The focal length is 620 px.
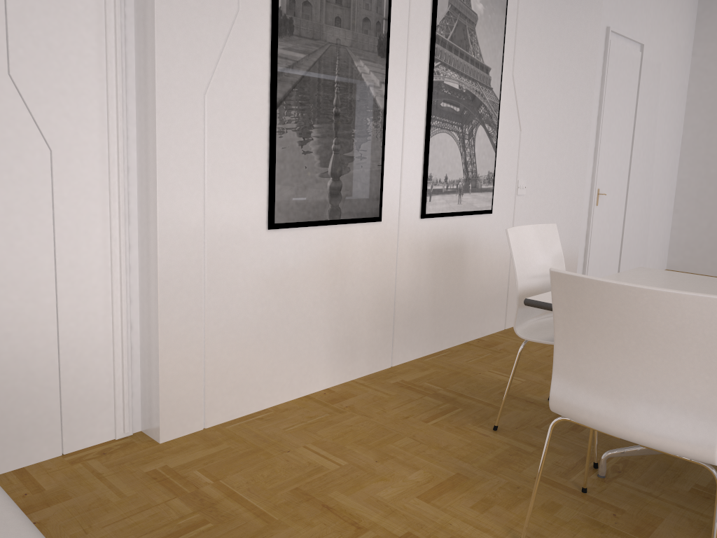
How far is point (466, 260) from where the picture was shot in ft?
13.5

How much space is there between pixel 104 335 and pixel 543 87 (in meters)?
3.48

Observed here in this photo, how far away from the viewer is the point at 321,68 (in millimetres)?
2955

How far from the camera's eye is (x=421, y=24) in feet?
11.4

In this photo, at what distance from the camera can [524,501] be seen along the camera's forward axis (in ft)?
7.50

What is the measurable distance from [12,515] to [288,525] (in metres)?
1.58

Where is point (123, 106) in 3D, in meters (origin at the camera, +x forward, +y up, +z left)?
(2.45, 0.59, 0.93)

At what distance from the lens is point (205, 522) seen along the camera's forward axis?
207cm

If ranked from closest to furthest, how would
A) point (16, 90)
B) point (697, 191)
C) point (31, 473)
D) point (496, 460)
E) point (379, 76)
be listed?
point (16, 90)
point (31, 473)
point (496, 460)
point (379, 76)
point (697, 191)

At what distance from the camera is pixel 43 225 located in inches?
91.2

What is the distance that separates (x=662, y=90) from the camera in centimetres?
674

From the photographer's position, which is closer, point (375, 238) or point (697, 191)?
point (375, 238)

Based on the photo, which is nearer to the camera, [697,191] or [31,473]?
[31,473]

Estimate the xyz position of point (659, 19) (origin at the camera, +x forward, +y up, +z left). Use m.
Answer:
(6.41, 2.44, -3.11)

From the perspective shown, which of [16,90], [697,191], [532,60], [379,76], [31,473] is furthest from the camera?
[697,191]

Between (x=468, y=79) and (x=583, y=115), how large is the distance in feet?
5.63

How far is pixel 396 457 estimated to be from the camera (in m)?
2.58

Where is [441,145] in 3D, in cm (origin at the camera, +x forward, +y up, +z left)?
(371, 66, -50)

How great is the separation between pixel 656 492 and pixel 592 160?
154 inches

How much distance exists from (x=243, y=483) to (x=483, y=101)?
2757 mm

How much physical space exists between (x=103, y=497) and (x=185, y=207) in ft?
3.71

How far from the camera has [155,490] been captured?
2.26 metres

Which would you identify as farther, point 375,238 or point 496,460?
point 375,238
